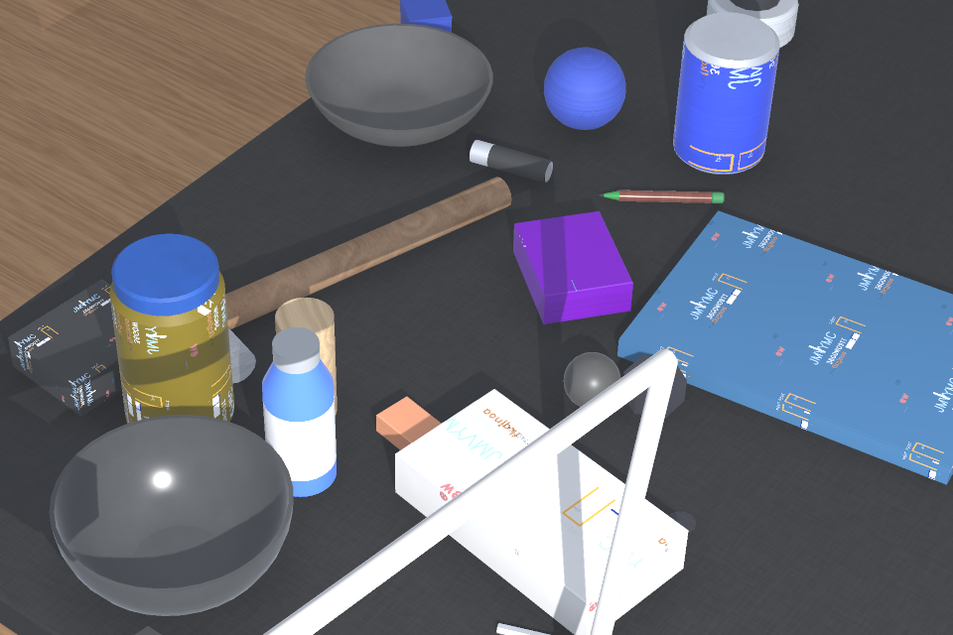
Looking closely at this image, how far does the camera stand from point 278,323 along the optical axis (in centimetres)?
135.8

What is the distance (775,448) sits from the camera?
140.2 centimetres

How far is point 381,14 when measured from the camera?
3.065 m

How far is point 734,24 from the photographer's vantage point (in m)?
1.593

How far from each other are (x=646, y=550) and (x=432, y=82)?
56.1 cm

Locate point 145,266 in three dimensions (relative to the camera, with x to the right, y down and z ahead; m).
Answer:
(-0.214, -0.033, 1.322)

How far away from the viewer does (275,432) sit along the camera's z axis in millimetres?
1325

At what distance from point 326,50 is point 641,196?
294 millimetres

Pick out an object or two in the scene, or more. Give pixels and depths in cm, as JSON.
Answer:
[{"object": "bowl", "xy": [399, 83], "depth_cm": 170.4}, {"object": "box", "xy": [72, 350], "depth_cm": 141.7}]

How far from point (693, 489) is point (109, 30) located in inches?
73.38

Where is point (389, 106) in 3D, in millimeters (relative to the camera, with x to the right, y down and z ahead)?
(-71, -173, 1681)

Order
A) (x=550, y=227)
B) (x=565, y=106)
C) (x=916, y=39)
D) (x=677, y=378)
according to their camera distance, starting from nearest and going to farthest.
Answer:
(x=677, y=378), (x=550, y=227), (x=565, y=106), (x=916, y=39)

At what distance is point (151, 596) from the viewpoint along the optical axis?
122.0 cm

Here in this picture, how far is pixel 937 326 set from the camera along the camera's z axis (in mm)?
1474

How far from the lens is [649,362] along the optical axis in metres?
1.040

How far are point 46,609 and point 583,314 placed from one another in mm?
447

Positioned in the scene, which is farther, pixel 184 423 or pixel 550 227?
pixel 550 227

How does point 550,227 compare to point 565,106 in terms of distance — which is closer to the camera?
point 550,227
